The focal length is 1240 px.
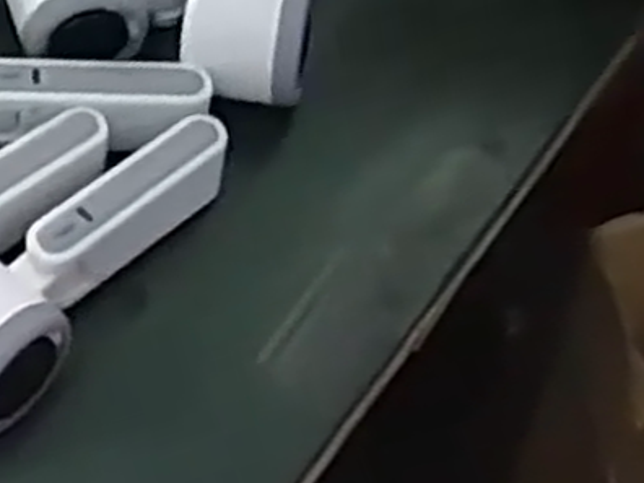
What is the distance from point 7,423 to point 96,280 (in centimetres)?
7.1

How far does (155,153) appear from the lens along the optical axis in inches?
20.45

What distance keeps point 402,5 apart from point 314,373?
0.207 m

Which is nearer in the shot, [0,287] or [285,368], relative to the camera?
[0,287]

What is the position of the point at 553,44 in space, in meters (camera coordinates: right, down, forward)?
(0.123, -0.106, 0.687)

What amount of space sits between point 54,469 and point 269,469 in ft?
0.281

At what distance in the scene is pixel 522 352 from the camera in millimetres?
834

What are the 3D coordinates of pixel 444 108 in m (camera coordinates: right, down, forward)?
(0.057, -0.063, 0.597)

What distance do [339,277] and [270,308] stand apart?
3.3 centimetres

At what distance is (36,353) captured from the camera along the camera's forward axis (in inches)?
18.55

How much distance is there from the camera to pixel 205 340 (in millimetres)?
525

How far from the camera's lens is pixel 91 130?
52.2 centimetres

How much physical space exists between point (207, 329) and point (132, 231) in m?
0.053

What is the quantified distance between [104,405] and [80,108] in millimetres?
126

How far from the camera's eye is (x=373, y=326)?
53.1 centimetres

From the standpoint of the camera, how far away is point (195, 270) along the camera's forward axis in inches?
21.37

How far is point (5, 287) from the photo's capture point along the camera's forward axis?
1.538 feet

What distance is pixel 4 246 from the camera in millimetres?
497

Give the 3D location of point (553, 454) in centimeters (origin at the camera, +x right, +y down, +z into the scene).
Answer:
(14.1, 13.1, 80.2)
